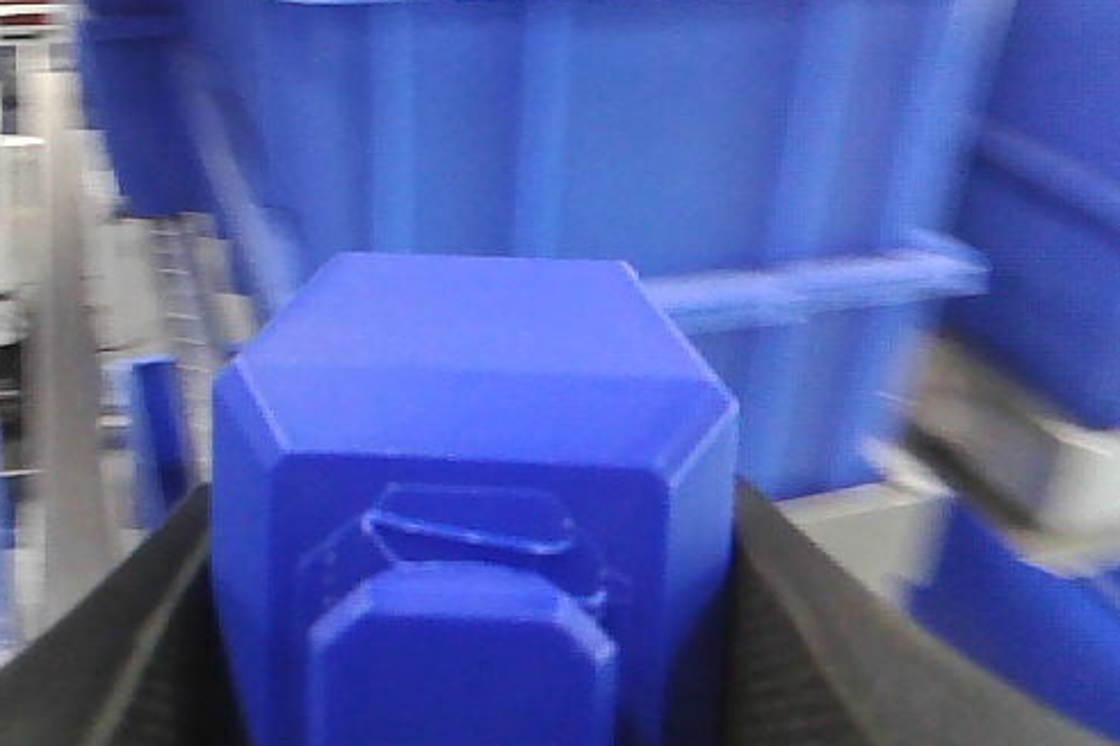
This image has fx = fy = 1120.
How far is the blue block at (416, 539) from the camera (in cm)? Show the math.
True span ~ 4.4 cm
Edges: (214, 534), (729, 548)
Span in pixels = sqrt((729 - 214)**2 + (548 - 534)**2) = 515 px
Distance = focal length * true span / span in pixels = 1120 * 4.4 / 515 = 9.6 cm
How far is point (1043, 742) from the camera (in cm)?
6.8
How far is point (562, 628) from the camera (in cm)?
8.4
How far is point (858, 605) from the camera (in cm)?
8.7
